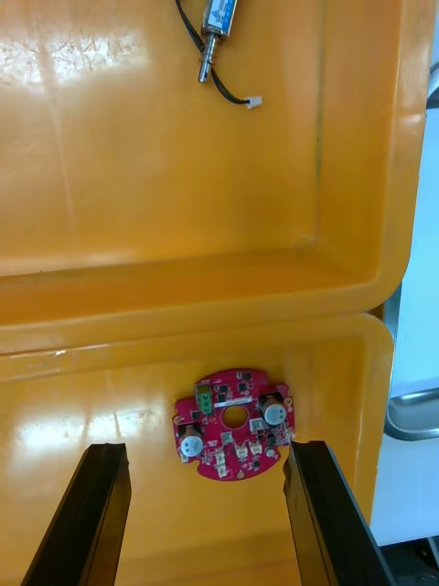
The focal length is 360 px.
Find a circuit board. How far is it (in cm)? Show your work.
Position in the image: (234, 425)
Opposite edges: (174, 432), (293, 417)
Size in the image = sqrt((293 - 174)**2 + (432 - 417)**2) = 120 px
True size ~ 9.1 cm
Distance from the camera = focal length * true size / size in the image = 360 * 9.1 / 120 = 27.3 cm
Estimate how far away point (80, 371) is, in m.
0.176
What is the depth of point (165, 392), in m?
0.260
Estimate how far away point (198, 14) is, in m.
0.187
